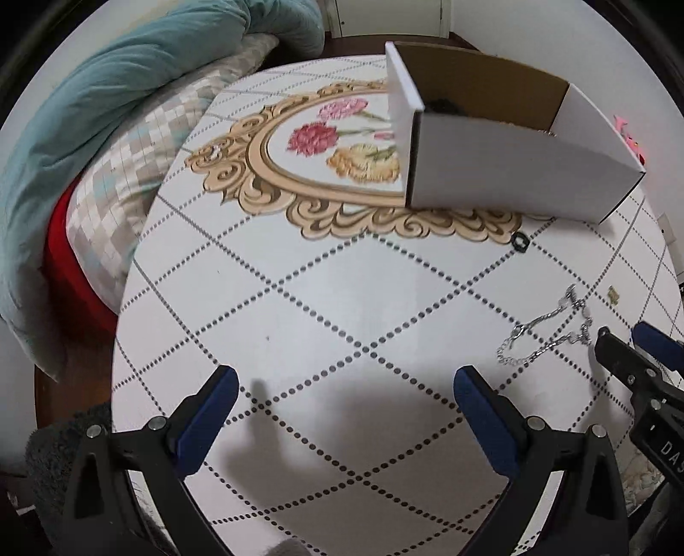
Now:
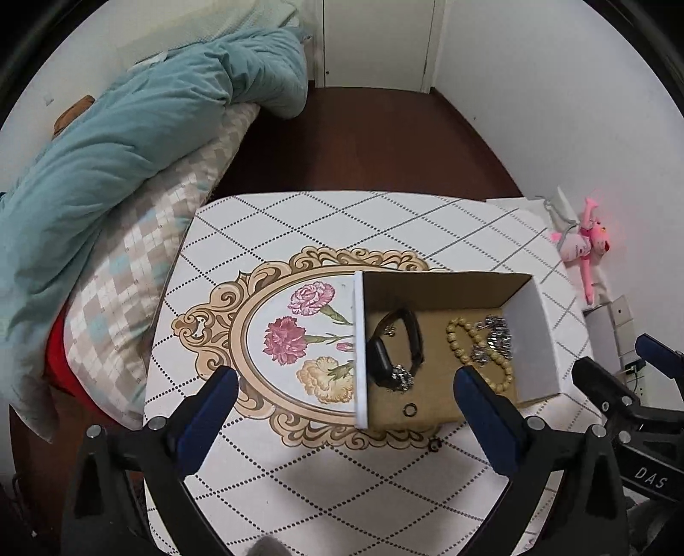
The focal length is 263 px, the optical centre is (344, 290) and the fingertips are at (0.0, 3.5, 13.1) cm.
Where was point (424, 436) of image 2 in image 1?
[504, 230]
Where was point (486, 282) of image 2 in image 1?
[529, 88]
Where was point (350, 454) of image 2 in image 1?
[404, 244]
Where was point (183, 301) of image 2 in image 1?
[200, 141]
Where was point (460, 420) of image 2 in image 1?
[547, 216]
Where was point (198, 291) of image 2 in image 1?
[218, 130]
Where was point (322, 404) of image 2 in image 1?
[359, 185]
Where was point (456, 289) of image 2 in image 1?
[499, 89]
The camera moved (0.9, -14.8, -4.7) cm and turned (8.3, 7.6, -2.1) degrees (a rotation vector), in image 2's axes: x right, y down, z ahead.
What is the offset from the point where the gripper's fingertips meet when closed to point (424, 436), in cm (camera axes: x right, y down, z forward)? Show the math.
Same point in image 1: (504, 230)
Lens distortion: too large to triangulate
Estimated depth ≈ 20.6 cm
Right of the camera ≈ 7.3 cm
Down from the camera ≈ 13.4 cm
From the fingertips = (right, down, depth) - fingertips = (7.3, 13.4, 20.6) - (0.0, 3.5, 13.1) = (7.3, 9.9, 7.5) cm
Would the fingertips close on that exact spot? no
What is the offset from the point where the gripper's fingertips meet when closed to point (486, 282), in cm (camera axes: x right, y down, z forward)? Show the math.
Same point in image 1: (529, 88)
Lens distortion: too large to triangulate
Estimated depth ≈ 21.9 cm
Right of the camera ≈ 13.2 cm
Down from the camera ≈ -0.7 cm
From the fingertips = (right, down, depth) - fingertips = (13.2, -0.7, 21.9) - (0.0, 3.5, 13.1) = (13.2, -4.2, 8.8) cm
Would the fingertips close on that exact spot? no
